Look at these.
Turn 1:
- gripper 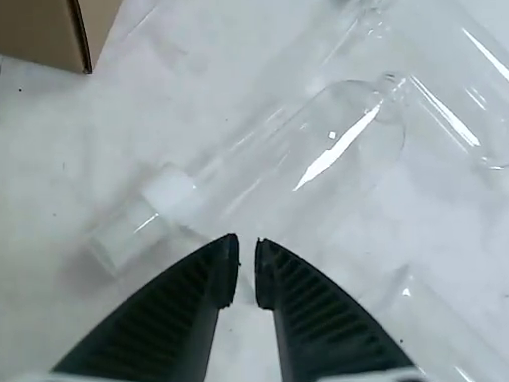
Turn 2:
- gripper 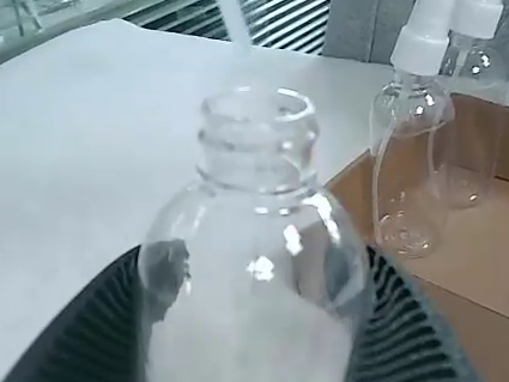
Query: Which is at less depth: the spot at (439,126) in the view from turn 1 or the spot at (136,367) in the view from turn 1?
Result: the spot at (136,367) in the view from turn 1
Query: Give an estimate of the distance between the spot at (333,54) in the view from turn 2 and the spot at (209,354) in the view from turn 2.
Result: roughly 0.480 m
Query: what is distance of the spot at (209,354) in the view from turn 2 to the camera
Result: roughly 0.106 m
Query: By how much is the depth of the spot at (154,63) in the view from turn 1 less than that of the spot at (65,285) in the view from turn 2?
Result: 0.127 m
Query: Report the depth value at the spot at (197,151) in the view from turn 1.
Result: roughly 0.188 m
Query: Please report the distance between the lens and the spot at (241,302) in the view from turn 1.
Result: roughly 0.172 m
